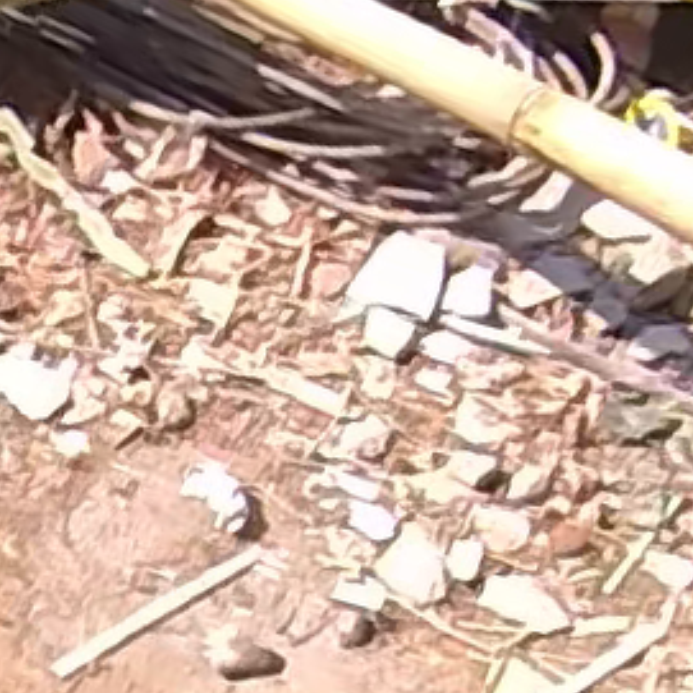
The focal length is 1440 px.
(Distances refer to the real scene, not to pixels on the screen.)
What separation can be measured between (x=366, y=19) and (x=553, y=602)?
54.3 cm

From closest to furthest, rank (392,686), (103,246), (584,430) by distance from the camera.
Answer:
(392,686), (584,430), (103,246)

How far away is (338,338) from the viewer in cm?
136.7

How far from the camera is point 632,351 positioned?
1409mm

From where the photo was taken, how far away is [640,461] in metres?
1.28

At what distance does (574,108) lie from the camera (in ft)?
3.80

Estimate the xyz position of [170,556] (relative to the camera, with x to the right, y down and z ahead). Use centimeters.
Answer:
(-14.3, 17.0, 115.8)

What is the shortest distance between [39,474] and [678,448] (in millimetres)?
560

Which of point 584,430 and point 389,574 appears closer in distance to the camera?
point 389,574

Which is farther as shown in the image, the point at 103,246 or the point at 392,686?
the point at 103,246

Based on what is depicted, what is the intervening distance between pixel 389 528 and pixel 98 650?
0.888 ft

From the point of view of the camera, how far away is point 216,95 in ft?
5.14

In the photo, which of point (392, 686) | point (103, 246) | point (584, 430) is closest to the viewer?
point (392, 686)

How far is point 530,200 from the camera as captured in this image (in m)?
1.56

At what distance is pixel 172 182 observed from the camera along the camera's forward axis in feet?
4.97

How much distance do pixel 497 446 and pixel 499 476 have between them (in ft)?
0.12

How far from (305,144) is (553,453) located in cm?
44.4

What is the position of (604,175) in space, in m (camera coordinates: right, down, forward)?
(0.198, -0.131, 1.137)

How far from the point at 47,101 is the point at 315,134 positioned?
0.969ft

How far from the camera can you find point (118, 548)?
1159mm

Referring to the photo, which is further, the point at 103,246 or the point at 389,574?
the point at 103,246

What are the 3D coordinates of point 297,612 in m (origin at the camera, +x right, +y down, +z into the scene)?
(-0.038, 0.212, 1.138)

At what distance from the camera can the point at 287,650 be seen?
111.1 cm
